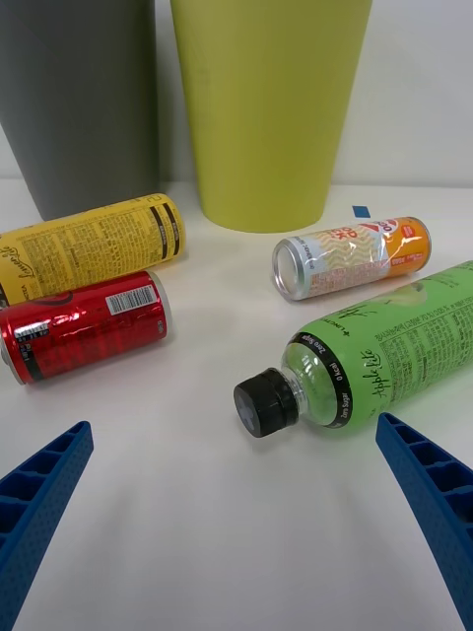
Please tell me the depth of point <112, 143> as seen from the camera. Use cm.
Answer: Approximately 40.0 cm.
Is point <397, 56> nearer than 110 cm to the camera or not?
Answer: Yep
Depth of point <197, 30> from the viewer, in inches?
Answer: Maybe 13.0 in.
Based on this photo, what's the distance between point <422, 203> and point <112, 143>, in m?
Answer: It's about 0.397 m.
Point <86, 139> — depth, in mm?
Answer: About 384 mm.
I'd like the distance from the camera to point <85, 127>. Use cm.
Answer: The depth is 37.6 cm.
